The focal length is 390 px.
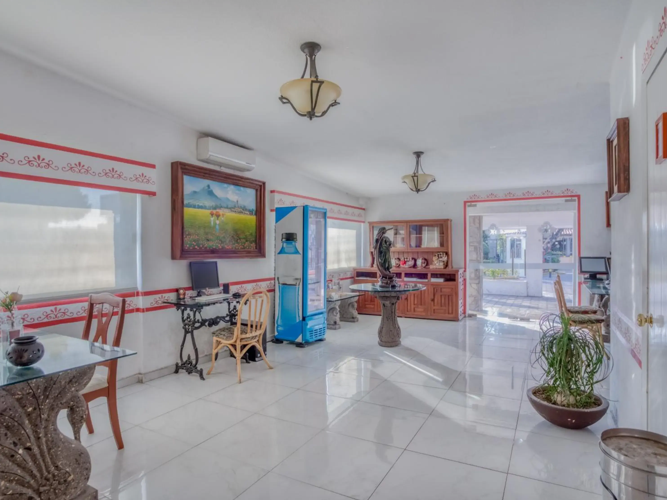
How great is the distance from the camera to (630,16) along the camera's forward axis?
91.3 inches

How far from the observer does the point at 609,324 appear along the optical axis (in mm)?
6287

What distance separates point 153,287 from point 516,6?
397 cm

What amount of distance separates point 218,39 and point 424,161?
3.88 meters

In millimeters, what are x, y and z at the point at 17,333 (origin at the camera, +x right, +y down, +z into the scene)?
(-1897, 503, 2358)

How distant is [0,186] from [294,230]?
3357 mm

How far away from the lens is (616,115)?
9.20ft

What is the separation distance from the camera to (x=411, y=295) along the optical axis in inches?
314

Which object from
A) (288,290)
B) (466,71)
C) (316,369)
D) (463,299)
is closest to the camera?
(466,71)

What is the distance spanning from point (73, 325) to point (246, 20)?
2.94 m

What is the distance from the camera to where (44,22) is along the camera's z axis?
8.52ft

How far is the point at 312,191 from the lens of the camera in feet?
23.2

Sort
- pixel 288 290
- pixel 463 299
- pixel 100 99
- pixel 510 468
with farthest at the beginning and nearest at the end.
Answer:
pixel 463 299
pixel 288 290
pixel 100 99
pixel 510 468

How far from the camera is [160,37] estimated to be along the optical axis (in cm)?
271

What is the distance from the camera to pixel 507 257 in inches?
340

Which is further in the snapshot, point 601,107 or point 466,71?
point 601,107

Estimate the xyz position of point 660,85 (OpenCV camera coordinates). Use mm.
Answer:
(1397, -705, 1678)

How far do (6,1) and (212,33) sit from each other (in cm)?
120

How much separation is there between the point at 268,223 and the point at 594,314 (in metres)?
4.69

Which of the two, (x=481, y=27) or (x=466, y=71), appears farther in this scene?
(x=466, y=71)

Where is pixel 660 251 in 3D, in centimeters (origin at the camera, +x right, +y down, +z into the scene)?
(141, 1, 169)

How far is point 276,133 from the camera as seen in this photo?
15.5 ft

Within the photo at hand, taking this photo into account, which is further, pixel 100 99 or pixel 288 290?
pixel 288 290
